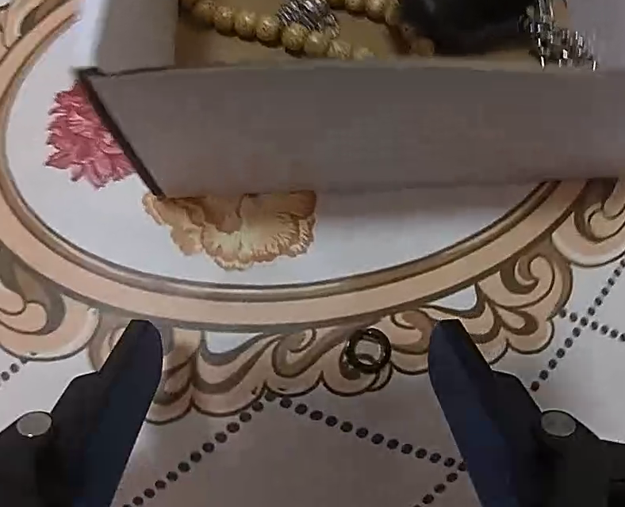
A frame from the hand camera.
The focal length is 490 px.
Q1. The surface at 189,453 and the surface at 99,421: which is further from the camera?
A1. The surface at 189,453 is further.

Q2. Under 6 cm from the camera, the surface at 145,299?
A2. nope

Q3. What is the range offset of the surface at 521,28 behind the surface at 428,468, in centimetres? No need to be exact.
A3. That's about 3 cm.

